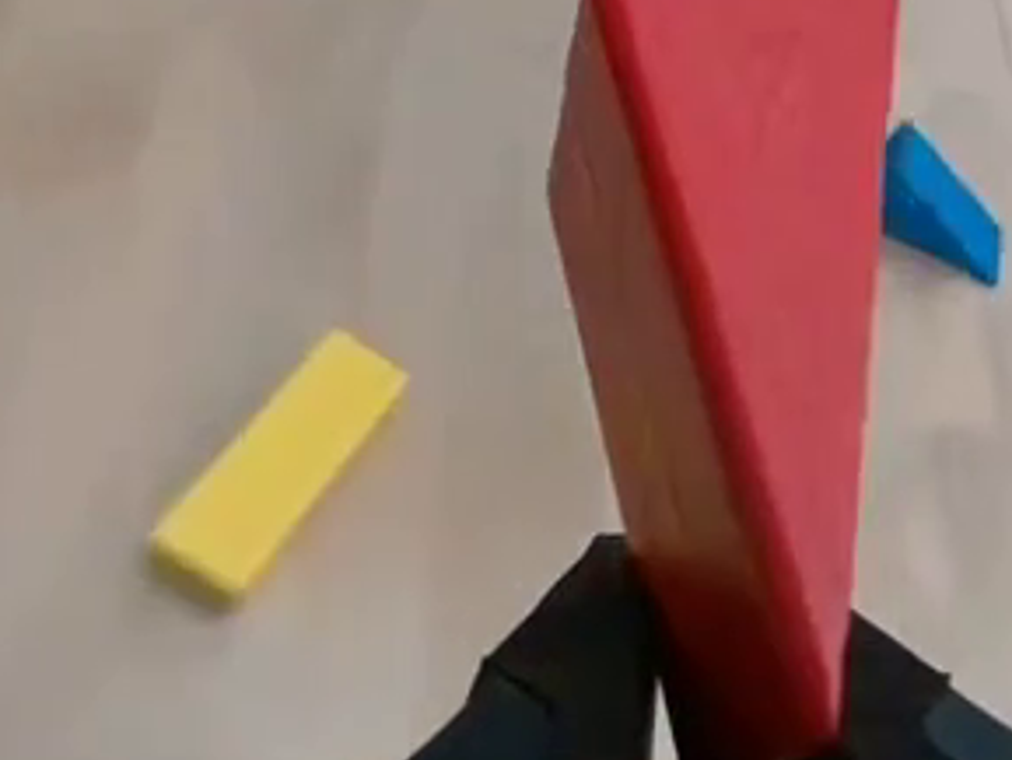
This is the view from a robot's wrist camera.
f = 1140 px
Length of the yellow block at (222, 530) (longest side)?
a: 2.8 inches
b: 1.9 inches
a
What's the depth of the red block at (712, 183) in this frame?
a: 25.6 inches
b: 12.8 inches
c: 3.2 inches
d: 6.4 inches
c
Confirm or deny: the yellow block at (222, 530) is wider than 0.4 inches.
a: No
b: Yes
b
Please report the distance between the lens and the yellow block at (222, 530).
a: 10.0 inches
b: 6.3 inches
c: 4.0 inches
a
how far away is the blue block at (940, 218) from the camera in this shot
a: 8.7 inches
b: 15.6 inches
b
